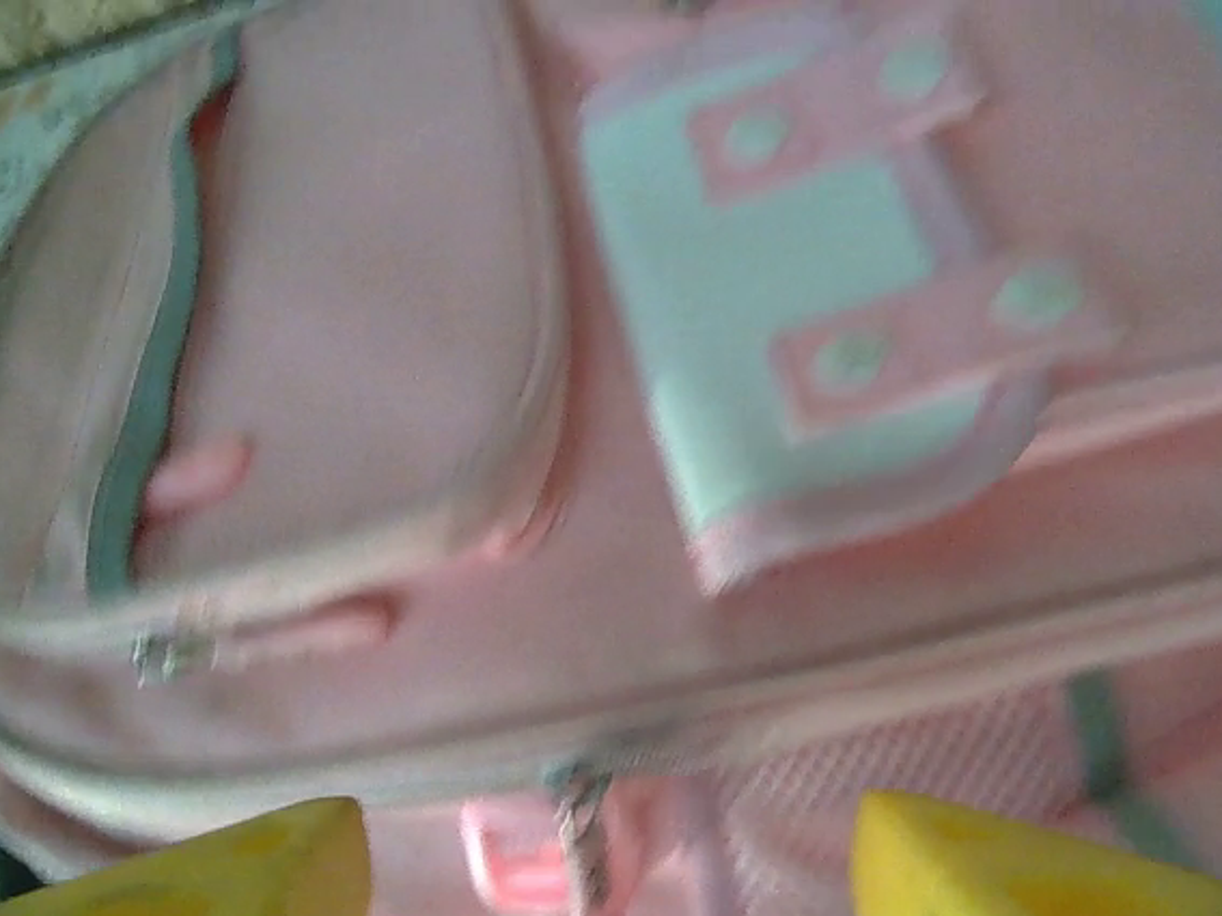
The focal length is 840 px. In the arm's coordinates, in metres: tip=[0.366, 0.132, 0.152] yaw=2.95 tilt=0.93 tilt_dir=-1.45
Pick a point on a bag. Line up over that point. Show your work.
Bag: at (136, 486)
Where the gripper would land: (759, 861)
Error right in the picture ~ -0.109 m
Error up in the picture ~ 0.073 m
Picture right, in the arm's axes = (cos(yaw), sin(yaw)) = (cos(2.95), sin(2.95)) = (-0.982, 0.190)
Picture up, in the arm's axes = (-sin(yaw), cos(yaw)) = (-0.190, -0.982)
Move = error right * picture right + error up * picture up = -0.109 * (-0.982, 0.190) + 0.073 * (-0.190, -0.982) = (0.093, -0.092) m
Target = tip + move = (0.366, 0.132) + (0.093, -0.092) = (0.459, 0.040) m
Distance to move = sqrt(0.093**2 + (-0.092)**2) = 0.131 m
Lined up before moving (within 0.02 m)? 0.131 >= 0.02, so no
